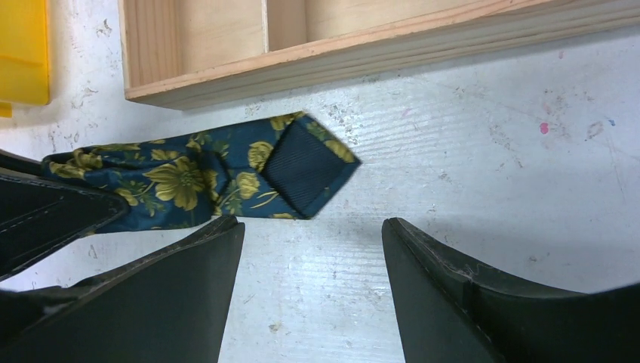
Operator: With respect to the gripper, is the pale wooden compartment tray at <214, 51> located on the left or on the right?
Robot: left
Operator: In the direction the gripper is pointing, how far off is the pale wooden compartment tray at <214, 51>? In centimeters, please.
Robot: ~14.3 cm
